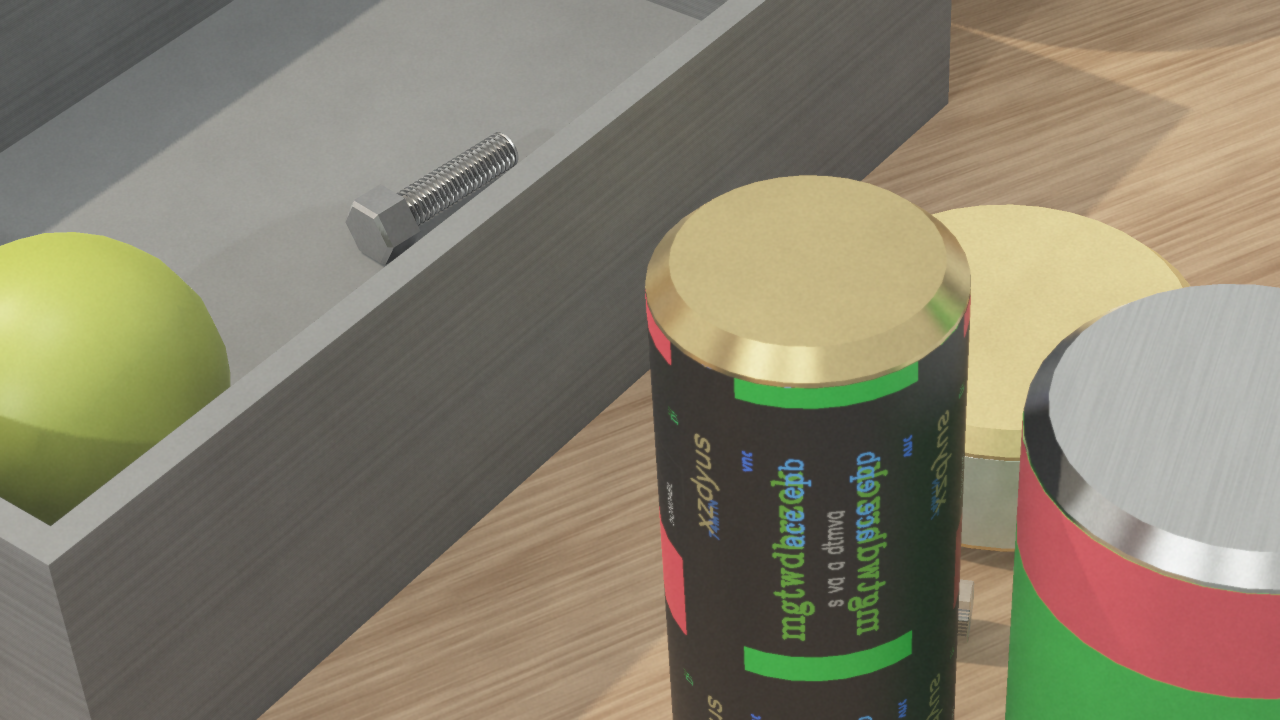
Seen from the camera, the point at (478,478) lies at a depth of 56.7 cm.
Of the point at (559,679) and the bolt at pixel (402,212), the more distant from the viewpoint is the bolt at pixel (402,212).
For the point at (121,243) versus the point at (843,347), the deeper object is the point at (121,243).
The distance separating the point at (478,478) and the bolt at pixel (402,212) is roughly 9.4 cm.
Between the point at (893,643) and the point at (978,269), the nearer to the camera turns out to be the point at (893,643).
